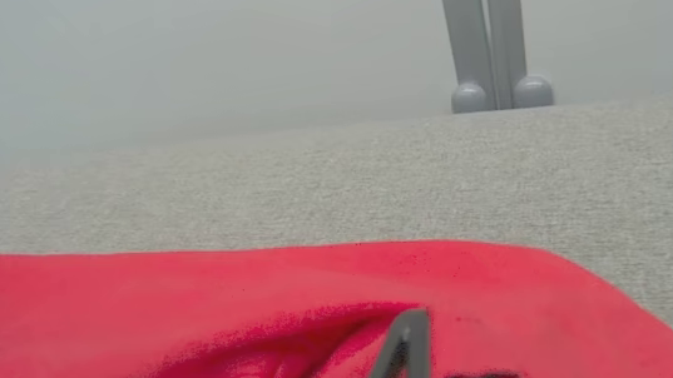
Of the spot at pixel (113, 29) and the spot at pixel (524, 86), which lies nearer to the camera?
Should be the spot at pixel (524, 86).

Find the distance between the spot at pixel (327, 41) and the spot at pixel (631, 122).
Roughly 42.0 cm.

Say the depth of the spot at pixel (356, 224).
The camera is 30.5 cm from the spot at pixel (356, 224).

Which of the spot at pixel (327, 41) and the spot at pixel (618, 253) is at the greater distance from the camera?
The spot at pixel (327, 41) is further away.

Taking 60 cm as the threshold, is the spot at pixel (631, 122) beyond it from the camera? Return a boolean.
False

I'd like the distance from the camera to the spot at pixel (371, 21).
Depth: 66.8 cm.

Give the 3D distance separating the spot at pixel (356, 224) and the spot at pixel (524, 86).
42.0 cm or so.

